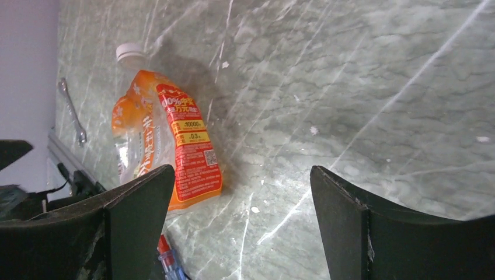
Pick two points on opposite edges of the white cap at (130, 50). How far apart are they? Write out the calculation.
Actual size ≈ 2.8 cm
Edge pixels: (115, 52), (142, 49)
Apparent size = √((142 - 115)² + (52 - 49)²) = 27 px
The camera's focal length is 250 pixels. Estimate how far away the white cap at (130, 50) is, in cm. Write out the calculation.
Depth = focal length · actual size / apparent size = 250 · 2.8 / 27 = 25.9 cm
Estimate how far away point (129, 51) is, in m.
0.276
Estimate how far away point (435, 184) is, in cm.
15.0
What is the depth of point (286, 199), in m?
0.215
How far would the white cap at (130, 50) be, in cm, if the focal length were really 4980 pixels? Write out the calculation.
Depth = focal length · actual size / apparent size = 4980 · 2.8 / 27 = 516.4 cm
